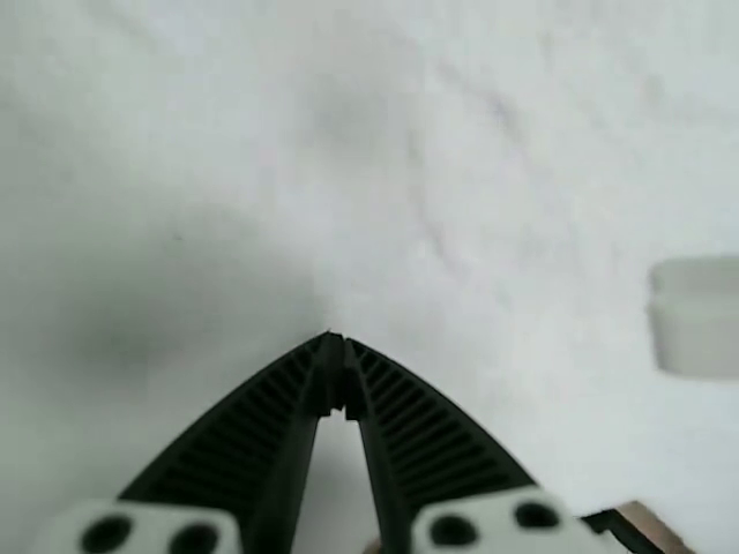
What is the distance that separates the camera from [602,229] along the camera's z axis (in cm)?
12.2

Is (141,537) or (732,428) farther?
(732,428)

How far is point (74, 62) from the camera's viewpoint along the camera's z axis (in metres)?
0.108

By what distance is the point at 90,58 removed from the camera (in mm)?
108

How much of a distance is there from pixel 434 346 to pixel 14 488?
0.133 meters

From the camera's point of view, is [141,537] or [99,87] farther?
[99,87]

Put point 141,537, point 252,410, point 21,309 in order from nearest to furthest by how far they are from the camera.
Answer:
point 141,537 → point 252,410 → point 21,309

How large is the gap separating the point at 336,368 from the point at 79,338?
67mm

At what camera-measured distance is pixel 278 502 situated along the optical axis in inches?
3.46

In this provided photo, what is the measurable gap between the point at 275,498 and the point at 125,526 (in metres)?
0.023

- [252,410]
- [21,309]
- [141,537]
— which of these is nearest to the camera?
[141,537]

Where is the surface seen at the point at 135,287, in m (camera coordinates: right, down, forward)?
(-0.057, 0.003, 0.129)

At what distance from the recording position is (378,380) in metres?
0.112

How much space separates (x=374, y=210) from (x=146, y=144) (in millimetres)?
52

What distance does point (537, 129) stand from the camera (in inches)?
4.46

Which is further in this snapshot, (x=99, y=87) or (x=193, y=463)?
(x=99, y=87)

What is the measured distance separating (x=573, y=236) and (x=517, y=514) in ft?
0.226

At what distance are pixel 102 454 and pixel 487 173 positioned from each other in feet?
0.427

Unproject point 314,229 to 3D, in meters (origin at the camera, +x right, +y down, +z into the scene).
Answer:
(-0.013, -0.011, 0.122)

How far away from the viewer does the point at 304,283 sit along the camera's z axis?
0.419 ft

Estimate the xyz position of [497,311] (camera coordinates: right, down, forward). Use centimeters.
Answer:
(3.2, 0.8, 13.0)

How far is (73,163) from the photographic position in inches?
4.58

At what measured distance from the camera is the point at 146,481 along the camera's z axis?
8.4 cm
